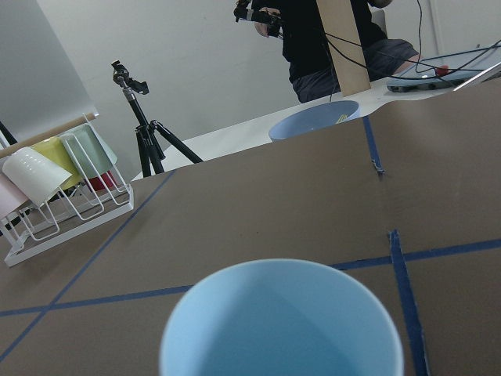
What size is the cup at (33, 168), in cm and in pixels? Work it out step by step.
Actual span ≈ 8.8 cm
Edge pixels: (16, 152), (56, 191)
Apparent span = √((56 − 16)² + (191 − 152)²) = 56 px
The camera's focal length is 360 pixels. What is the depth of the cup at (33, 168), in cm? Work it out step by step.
Distance = focal length × actual span / apparent span = 360 × 8.8 / 56 = 56.6 cm
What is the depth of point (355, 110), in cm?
75.6
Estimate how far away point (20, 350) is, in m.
0.380
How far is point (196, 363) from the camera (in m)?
0.167
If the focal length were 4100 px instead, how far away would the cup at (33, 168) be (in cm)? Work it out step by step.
Distance = focal length × actual span / apparent span = 4100 × 8.8 / 56 = 644.3 cm
